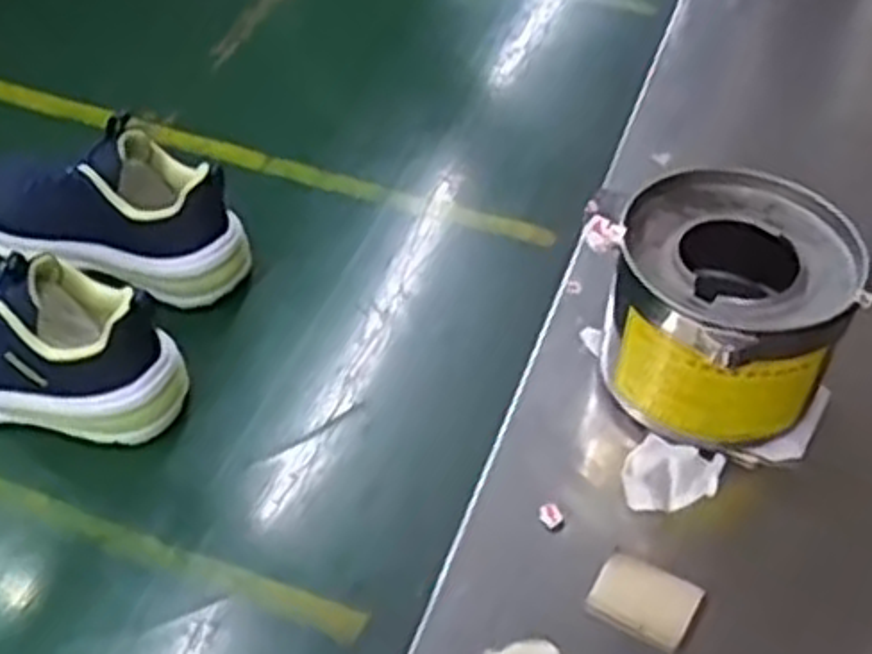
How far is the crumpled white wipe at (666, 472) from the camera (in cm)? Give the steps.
Endpoints: (620, 470), (723, 470)
Real size ≈ 6.1 cm
Apparent size = 723 - 620 = 103 px
Focal length ≈ 1100 px
Distance = focal length * real size / apparent size = 1100 * 6.1 / 103 = 65.1 cm
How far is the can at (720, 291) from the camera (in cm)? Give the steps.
Endpoints: (735, 169), (735, 446)
Real size ≈ 17.1 cm
Apparent size = 446 - 169 = 277 px
Distance = focal length * real size / apparent size = 1100 * 17.1 / 277 = 67.9 cm
